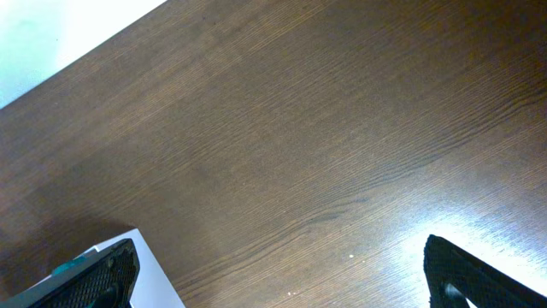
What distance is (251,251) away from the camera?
1.352 feet

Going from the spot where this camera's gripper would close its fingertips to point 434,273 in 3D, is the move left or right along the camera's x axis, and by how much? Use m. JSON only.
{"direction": "right", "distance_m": 0.050}

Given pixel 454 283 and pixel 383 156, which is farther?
pixel 383 156

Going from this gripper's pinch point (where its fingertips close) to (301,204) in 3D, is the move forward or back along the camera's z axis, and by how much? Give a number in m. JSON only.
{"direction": "forward", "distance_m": 0.313}

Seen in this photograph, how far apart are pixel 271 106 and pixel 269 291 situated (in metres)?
0.274

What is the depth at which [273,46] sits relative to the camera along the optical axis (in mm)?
419

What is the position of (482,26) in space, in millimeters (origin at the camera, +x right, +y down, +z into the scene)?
(303, -182, 394)

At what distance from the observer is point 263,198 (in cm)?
41.3

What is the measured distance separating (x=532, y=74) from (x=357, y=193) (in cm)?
29.4

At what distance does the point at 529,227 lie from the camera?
1.247 ft

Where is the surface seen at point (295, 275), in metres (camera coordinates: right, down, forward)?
(0.036, 0.180, 0.406)

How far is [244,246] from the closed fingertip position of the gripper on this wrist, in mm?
338

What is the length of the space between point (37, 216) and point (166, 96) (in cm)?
28.9

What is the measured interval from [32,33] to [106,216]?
0.903 ft

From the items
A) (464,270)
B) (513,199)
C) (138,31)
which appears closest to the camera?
(464,270)

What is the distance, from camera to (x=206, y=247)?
418mm

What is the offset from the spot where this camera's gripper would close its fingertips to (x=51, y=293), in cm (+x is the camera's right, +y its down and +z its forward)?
(-4.8, -0.4, -3.4)

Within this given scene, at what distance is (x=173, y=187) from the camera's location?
426 mm

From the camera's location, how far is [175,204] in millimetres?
425

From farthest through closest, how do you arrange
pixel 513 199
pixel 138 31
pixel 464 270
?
pixel 138 31, pixel 513 199, pixel 464 270

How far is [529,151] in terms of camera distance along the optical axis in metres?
0.383

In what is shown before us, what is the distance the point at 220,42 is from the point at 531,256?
0.539m

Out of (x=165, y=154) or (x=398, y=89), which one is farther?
(x=165, y=154)

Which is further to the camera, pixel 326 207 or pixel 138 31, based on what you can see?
pixel 138 31

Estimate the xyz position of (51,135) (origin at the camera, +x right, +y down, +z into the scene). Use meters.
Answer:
(-0.357, -0.028, 0.447)

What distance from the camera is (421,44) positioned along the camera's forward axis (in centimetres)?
40.0

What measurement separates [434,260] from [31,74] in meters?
0.568
